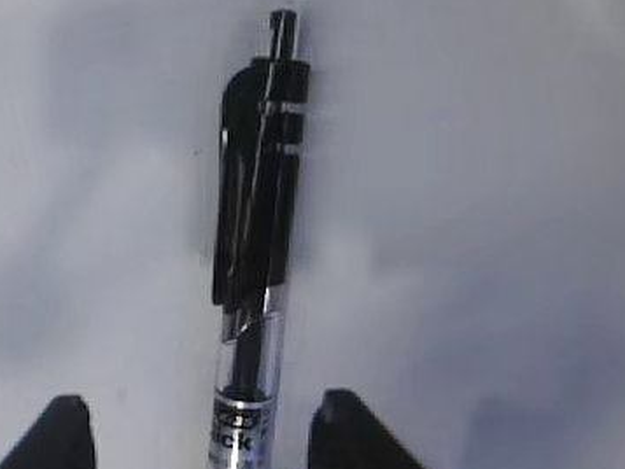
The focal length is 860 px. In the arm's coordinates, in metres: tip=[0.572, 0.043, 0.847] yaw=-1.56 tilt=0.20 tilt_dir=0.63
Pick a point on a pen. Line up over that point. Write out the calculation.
Pen: pixel (252, 378)
Where the gripper would land: (219, 306)
Error right in the image ≈ 0.007 m
Error up in the image ≈ -0.015 m
Image right, in the arm's axes = (cos(yaw), sin(yaw)) = (cos(-1.56), sin(-1.56)) = (0.011, -1.000)
Image up, in the arm's axes = (-sin(yaw), cos(yaw)) = (1.000, 0.011)
Move = error right × image right + error up × image up = 0.007 × (0.011, -1.000) + (-0.015) × (1.000, 0.011) = (-0.015, -0.007) m
Target = tip + move = (0.572, 0.043) + (-0.015, -0.007) = (0.557, 0.036) m
Length of the move = √((-0.015)² + (-0.007)²) = 0.017 m
Lined up before the move (within 0.02 m)? 0.017 < 0.02, so yes
